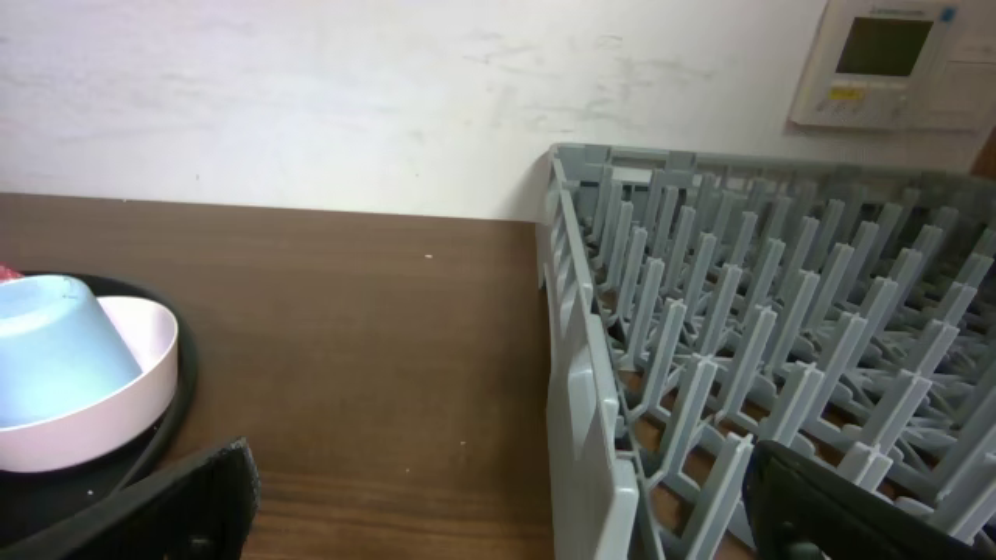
> If we cropped this photo down to only its right half, would the part of the dishwasher rack located at (755, 327) still be in it?
Yes
> To push the light-blue cup away from the gripper, which side of it should your hand go on, left or right, as seen from the camera?
Right
